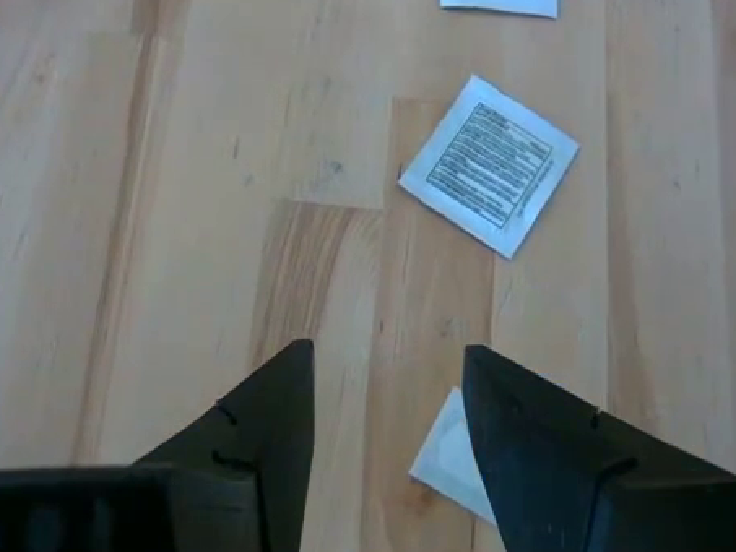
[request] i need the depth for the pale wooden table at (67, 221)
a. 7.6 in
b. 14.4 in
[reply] a.
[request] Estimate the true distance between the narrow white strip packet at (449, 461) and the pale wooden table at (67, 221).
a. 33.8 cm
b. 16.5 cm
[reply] b.
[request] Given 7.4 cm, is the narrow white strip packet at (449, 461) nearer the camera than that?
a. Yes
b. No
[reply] b.
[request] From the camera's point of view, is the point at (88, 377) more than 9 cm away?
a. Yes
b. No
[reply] a.
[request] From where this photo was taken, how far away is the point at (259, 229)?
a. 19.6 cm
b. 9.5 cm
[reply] a.
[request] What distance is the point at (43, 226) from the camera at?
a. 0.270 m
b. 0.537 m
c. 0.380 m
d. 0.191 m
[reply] d.
